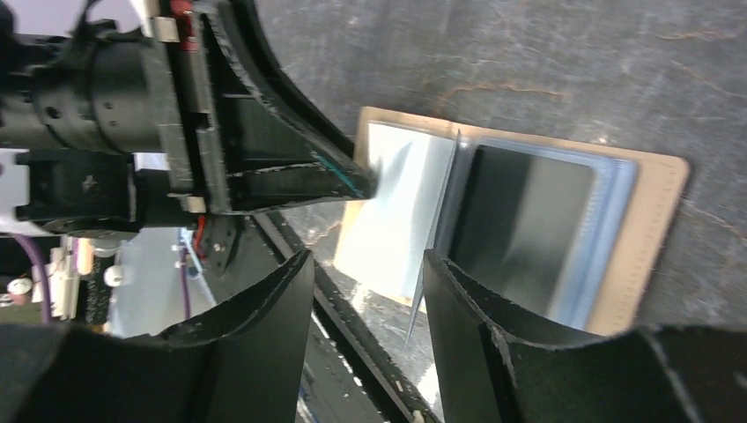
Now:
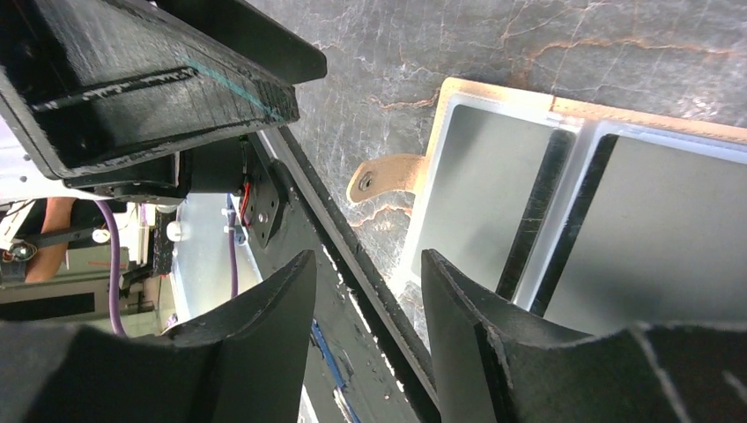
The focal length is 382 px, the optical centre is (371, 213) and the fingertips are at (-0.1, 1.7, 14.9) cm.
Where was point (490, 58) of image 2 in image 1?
[414, 98]
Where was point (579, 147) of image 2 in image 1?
[462, 154]
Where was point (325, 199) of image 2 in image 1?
[280, 225]
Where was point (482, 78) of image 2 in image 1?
[408, 112]
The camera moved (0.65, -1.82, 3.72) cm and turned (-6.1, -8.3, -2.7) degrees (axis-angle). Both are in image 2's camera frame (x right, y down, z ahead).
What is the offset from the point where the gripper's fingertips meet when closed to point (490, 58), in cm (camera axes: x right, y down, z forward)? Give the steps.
Match in image 1: (414, 98)
Lens distortion: small
With the camera's turn undone = (414, 98) rotated by (6.1, 8.3, 2.7) degrees = (481, 51)
Disparity in x = 481 − 490 = -9 px, too small to triangulate
Depth by eye ≈ 17.1 cm
Right of the camera = (x − centre x) × depth / focal length = (490 − 371) × 17.1 / 382 = 5.3 cm
Down from the camera = (y − centre y) × depth / focal length = (58 − 213) × 17.1 / 382 = -6.9 cm
Offset = (right, down, depth) − fingertips = (5.3, -6.9, 17.1) − (-0.1, 1.7, 14.9) = (5.4, -8.6, 2.2) cm
Would closing now pinch that exact spot? no
